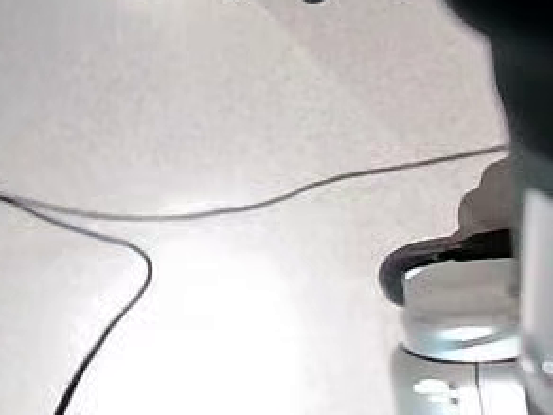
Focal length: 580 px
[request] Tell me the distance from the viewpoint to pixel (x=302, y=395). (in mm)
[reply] About 620 millimeters from the camera.
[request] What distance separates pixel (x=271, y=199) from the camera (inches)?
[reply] Its depth is about 25.9 inches.
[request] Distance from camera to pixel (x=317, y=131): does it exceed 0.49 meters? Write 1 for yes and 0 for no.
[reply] 1
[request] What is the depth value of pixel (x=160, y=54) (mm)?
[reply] It's about 704 millimeters away.
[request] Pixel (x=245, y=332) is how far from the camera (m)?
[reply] 0.637 meters.
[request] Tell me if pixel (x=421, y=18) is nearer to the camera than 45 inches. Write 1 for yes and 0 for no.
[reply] 1
